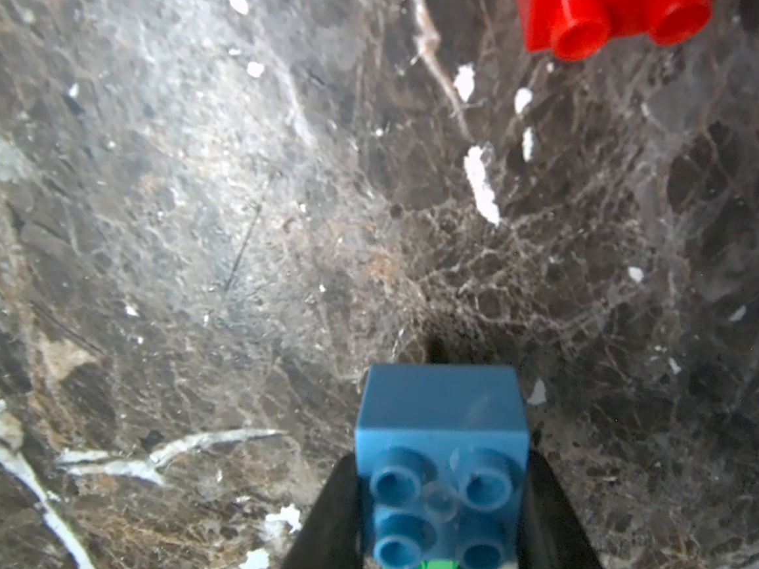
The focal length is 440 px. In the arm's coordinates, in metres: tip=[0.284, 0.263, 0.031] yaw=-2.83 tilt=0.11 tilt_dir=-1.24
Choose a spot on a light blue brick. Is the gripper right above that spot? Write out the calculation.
Light blue brick: pixel (441, 424)
Where the gripper would land: (435, 476)
Offset right in the picture ≈ 0.001 m
Offset up in the picture ≈ 0.019 m
Picture right, in the arm's axes = (cos(yaw), sin(yaw)) = (cos(-2.83), sin(-2.83)) = (-0.952, -0.307)
Picture up, in the arm's axes = (-sin(yaw), cos(yaw)) = (0.307, -0.952)
Move = offset right × picture right + offset up × picture up = 0.001 × (-0.952, -0.307) + 0.019 × (0.307, -0.952) = (0.005, -0.018) m
Goal = tip + move = (0.284, 0.263) + (0.005, -0.018) = (0.289, 0.245) m
Distance to move = √(0.005² + (-0.018)²) = 0.019 m
Lined up (within 0.02 m)? 0.019 < 0.02, so yes
